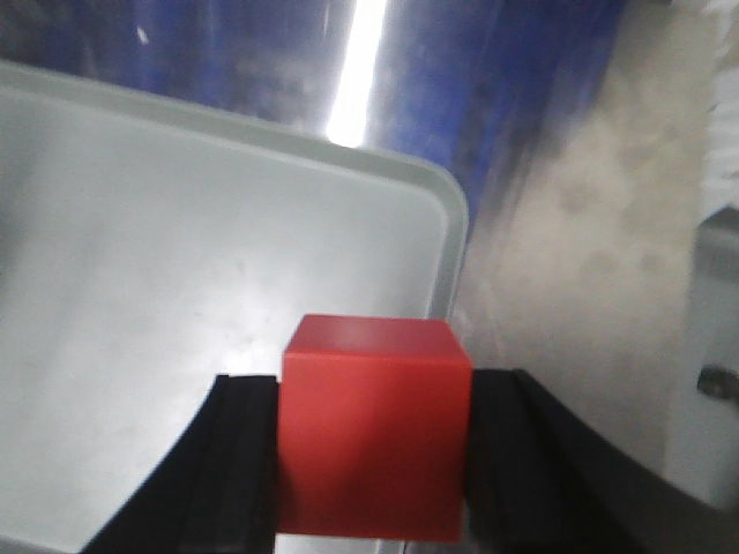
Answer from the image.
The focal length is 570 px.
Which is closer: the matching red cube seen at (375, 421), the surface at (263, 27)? The matching red cube seen at (375, 421)
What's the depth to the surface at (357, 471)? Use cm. 10.4 centimeters
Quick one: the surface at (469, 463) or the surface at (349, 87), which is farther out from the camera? The surface at (349, 87)
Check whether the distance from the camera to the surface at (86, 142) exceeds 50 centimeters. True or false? False
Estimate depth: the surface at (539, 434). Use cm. 9.9 centimeters
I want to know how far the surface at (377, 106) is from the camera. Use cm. 34.6 centimeters
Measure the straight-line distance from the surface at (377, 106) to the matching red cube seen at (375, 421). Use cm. 27.1 centimeters
